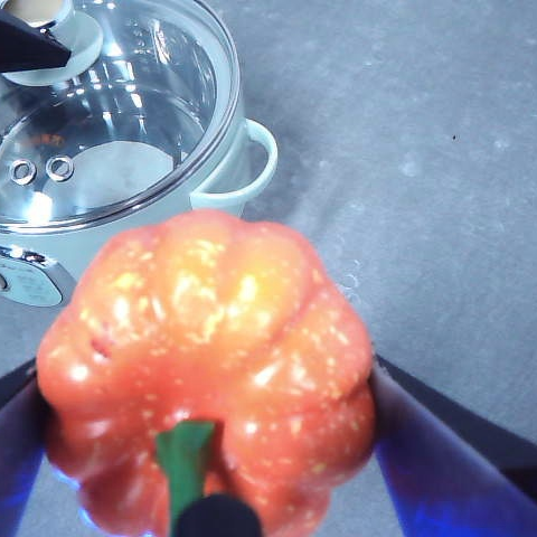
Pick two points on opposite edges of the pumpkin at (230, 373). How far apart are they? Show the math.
Physical size ≈ 6.5 cm
Endpoints: (38, 373), (369, 373)
Size in pixels = 369 - 38 = 331 px
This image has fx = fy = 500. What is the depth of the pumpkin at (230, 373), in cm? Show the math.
Depth = focal length * physical size / size in pixels = 500 * 6.5 / 331 = 9.8 cm
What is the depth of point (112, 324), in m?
0.095
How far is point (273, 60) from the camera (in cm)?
54.1
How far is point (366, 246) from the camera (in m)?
0.427
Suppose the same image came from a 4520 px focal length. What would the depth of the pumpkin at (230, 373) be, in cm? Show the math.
Depth = focal length * physical size / size in pixels = 4520 * 6.5 / 331 = 88.8 cm
